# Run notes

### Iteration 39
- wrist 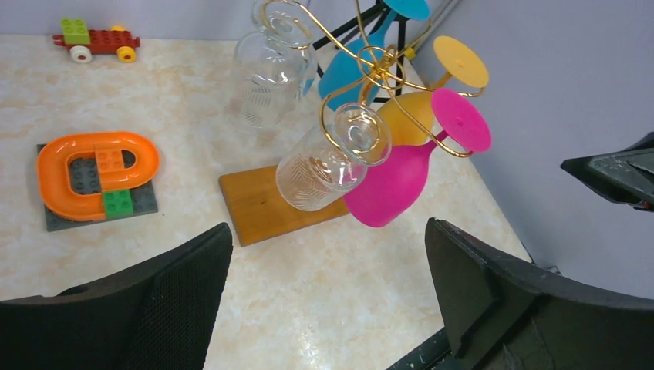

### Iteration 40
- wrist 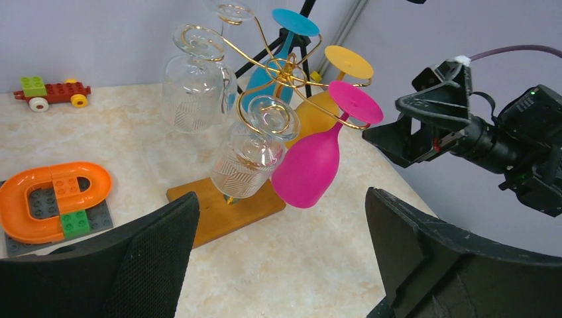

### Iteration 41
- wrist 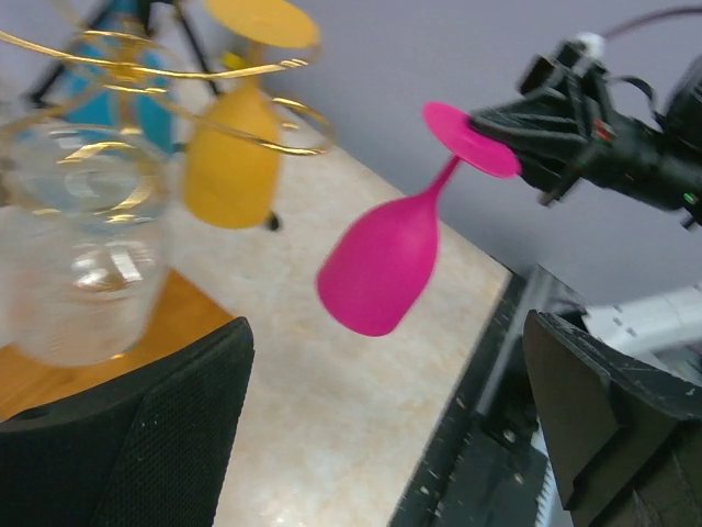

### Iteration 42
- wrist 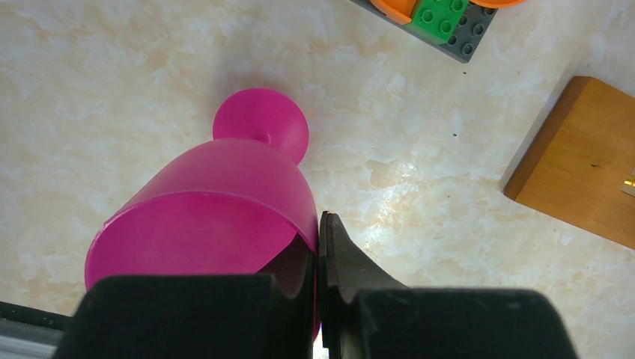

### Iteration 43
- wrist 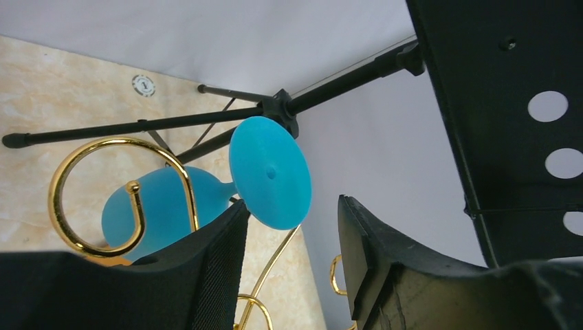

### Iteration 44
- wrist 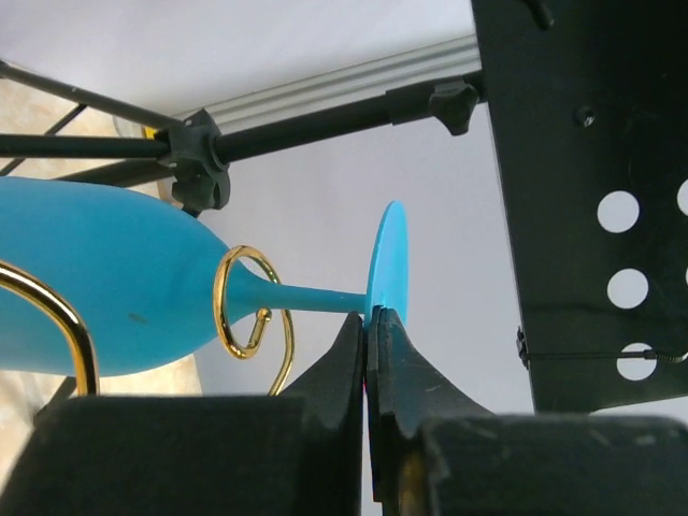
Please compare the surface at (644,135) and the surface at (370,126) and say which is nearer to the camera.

surface at (644,135)

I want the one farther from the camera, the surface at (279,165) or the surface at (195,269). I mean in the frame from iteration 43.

surface at (279,165)

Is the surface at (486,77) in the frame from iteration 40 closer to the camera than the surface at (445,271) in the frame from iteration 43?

No

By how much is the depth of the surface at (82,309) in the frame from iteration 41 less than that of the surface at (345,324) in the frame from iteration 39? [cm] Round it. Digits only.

31

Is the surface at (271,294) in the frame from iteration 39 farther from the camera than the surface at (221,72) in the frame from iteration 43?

No

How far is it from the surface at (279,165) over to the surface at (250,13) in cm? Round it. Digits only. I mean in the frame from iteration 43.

38

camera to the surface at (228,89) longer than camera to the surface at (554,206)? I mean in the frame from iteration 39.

No

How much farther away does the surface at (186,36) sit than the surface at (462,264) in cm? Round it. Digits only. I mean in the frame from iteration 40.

23

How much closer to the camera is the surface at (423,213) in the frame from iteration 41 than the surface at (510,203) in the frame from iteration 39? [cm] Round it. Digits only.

58

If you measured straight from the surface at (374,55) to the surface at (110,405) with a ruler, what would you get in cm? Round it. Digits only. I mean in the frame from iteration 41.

88

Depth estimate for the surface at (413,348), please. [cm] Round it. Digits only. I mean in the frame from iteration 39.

57

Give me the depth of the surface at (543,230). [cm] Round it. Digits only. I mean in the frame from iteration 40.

71

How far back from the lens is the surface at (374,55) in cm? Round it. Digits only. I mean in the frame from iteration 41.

86

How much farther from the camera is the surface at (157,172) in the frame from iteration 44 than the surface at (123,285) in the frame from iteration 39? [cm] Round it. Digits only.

24

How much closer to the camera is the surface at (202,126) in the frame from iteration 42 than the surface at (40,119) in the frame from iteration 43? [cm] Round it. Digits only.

12

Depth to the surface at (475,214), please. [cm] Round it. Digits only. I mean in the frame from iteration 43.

23

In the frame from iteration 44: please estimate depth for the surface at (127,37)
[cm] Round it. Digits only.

51

